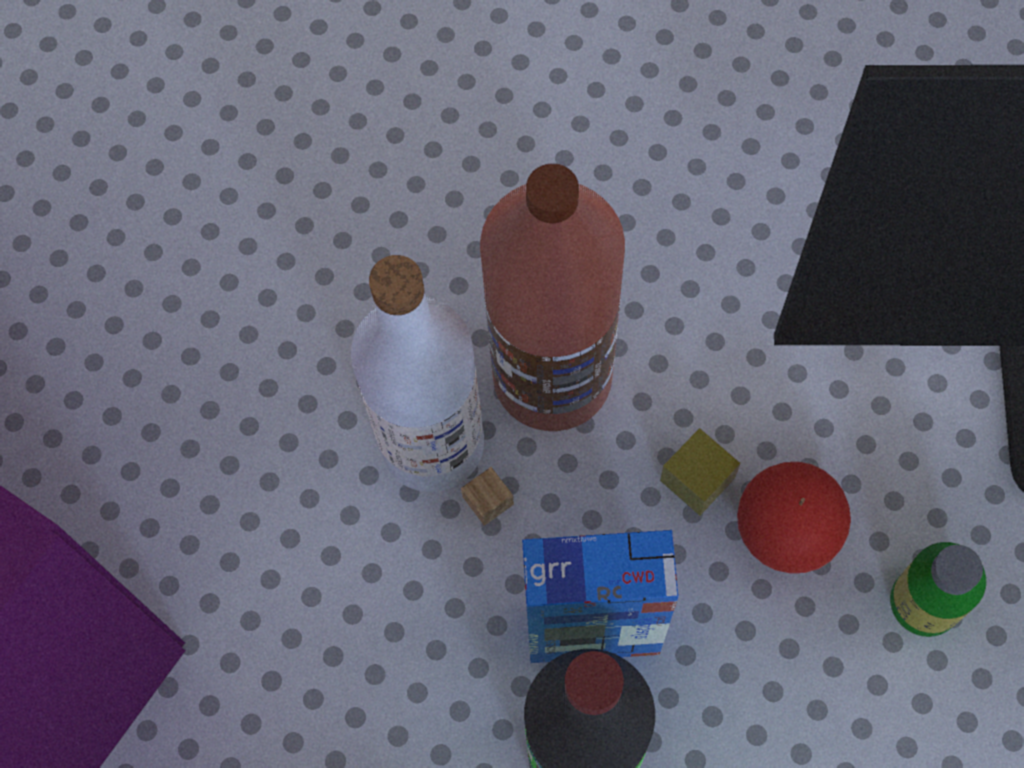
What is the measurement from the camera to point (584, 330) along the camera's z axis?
1.051 meters

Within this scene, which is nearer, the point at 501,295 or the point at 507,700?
the point at 501,295

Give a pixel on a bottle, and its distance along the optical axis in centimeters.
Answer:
[418, 380], 102.2 centimeters

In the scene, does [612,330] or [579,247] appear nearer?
[579,247]

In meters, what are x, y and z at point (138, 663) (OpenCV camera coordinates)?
(-0.244, 0.183, 1.106)

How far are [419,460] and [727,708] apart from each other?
27.1 centimetres

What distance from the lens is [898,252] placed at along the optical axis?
99.2 centimetres

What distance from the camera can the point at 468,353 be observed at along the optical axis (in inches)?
41.20

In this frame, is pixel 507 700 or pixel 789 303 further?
pixel 507 700

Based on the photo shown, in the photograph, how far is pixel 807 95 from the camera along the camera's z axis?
4.316 feet

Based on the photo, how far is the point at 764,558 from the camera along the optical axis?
1151mm

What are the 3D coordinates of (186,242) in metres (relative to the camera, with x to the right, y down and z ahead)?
(-0.247, -0.108, 1.286)

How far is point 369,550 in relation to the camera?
3.946ft

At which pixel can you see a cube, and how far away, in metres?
[487, 496], 1.186 metres

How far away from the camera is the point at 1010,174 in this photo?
895mm

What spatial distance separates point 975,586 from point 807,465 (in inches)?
5.44

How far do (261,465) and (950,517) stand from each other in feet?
1.622

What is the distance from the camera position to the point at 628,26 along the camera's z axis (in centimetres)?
134.0

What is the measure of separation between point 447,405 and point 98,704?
296 millimetres
